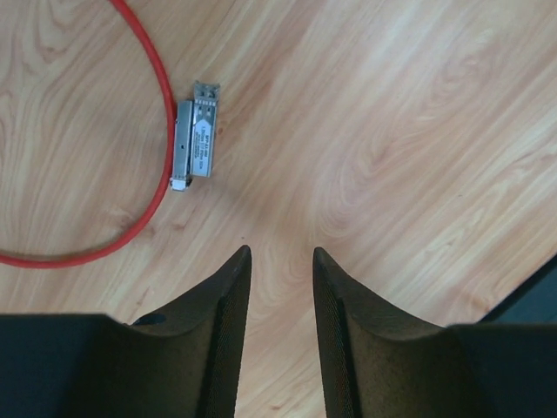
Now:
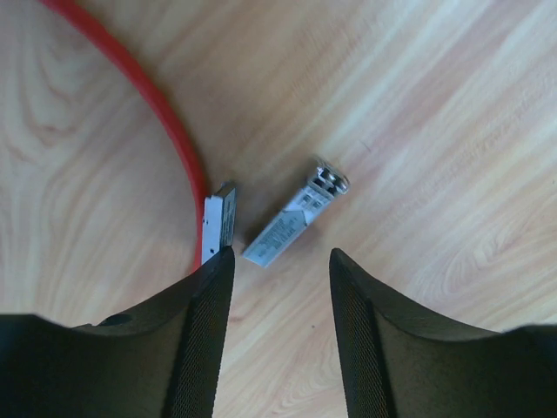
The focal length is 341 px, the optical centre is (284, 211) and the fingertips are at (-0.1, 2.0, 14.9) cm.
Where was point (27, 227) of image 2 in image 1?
[25, 129]
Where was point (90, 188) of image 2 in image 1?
[74, 96]
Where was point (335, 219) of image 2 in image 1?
[246, 128]
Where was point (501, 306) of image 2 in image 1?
[395, 221]
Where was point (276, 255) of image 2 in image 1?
[209, 163]
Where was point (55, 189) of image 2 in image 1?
[49, 96]
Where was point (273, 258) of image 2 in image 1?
[209, 166]
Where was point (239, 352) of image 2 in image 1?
[186, 264]
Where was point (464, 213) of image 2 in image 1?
[338, 125]
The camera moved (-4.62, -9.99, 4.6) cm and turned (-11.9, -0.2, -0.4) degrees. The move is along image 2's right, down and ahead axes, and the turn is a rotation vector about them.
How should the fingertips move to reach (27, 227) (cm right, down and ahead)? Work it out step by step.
In image 1: (25, 129)
Lens distortion: small
With the camera's turn undone = (25, 129) rotated by (11.9, 0.2, 0.4) degrees = (8, 47)
Disparity in y = 47 - 227 = -180 px
Pixels from centre = 47 - 211 = -164 px
Depth = (focal length * move down - pixels from centre * move ahead) / disparity = (341 * (-9.99) - (-164) * 4.6) / (-180) = (-3406.59 - (-754.4)) / (-180) = -2652.19 / (-180) = 14.7 cm
Right of the camera = (x - centre x) * depth / focal length = (27 - 284) * 14.7 / 341 = -11.1 cm
Down from the camera = (y - centre y) * depth / focal length = (227 - 211) * 14.7 / 341 = 0.7 cm
Offset = (right, down, depth) - fingertips = (-11.1, 0.7, 14.7) - (-0.1, 2.0, 14.9) = (-11.0, -1.3, -0.2) cm
Between the fingers? no
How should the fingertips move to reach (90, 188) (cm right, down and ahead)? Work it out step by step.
In image 1: (74, 96)
Lens distortion: small
With the camera's turn undone = (74, 96) rotated by (11.9, 0.2, 0.4) degrees = (56, 9)
Disparity in y = 9 - 188 = -179 px
Pixels from centre = 9 - 211 = -202 px
Depth = (focal length * move down - pixels from centre * move ahead) / disparity = (341 * (-9.99) - (-202) * 4.6) / (-179) = (-3406.59 - (-929.2)) / (-179) = -2477.39 / (-179) = 13.8 cm
Right of the camera = (x - centre x) * depth / focal length = (90 - 284) * 13.8 / 341 = -7.9 cm
Down from the camera = (y - centre y) * depth / focal length = (188 - 211) * 13.8 / 341 = -0.9 cm
Offset = (right, down, depth) - fingertips = (-7.9, -0.9, 13.8) - (-0.1, 2.0, 14.9) = (-7.8, -2.9, -1.1) cm
Between the fingers? no
